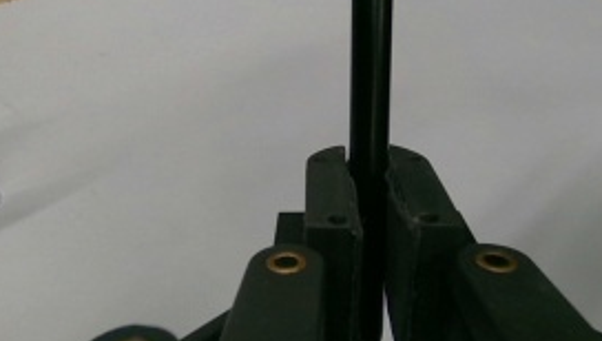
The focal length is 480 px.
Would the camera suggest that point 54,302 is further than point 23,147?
No

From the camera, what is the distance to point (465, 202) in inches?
9.18

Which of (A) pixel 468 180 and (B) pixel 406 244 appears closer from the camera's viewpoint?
(B) pixel 406 244

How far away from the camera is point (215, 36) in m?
0.332

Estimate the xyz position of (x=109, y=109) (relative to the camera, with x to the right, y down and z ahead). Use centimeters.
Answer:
(-10.9, -3.5, 27.6)

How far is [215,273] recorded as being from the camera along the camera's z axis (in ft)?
0.671

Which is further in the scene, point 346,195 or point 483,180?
point 483,180

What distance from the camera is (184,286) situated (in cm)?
20.0

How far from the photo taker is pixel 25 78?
29.4 centimetres

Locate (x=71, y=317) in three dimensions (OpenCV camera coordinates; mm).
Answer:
(-89, 57, 190)

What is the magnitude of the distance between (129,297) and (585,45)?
33.9 centimetres

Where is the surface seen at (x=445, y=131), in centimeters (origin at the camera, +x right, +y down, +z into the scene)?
(8.2, -2.2, 26.9)

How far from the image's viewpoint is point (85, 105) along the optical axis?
0.915ft

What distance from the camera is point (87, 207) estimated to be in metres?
0.227

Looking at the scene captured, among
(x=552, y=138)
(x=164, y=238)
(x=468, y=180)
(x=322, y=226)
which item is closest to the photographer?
(x=322, y=226)

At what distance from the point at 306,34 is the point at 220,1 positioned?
7.9 cm

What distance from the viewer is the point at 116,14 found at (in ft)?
1.146

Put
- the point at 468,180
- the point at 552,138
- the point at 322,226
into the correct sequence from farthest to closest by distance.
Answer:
the point at 552,138
the point at 468,180
the point at 322,226

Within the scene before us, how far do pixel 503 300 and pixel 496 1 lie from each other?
37.9 cm

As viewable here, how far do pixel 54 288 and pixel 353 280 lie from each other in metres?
0.167

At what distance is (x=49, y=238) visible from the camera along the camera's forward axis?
0.707 ft

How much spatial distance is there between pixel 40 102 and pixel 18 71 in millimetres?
39

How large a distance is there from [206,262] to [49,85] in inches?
6.51
